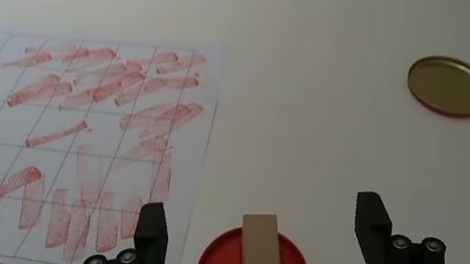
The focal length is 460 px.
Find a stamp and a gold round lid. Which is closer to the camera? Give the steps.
Stamp: at (260, 258), depth ≈ 22.6 cm
Gold round lid: at (448, 87), depth ≈ 36.2 cm
Compare the depths: 22.6 < 36.2
Closer to the camera: stamp
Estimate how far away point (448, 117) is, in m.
0.345
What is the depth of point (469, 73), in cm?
37.1
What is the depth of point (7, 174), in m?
0.298
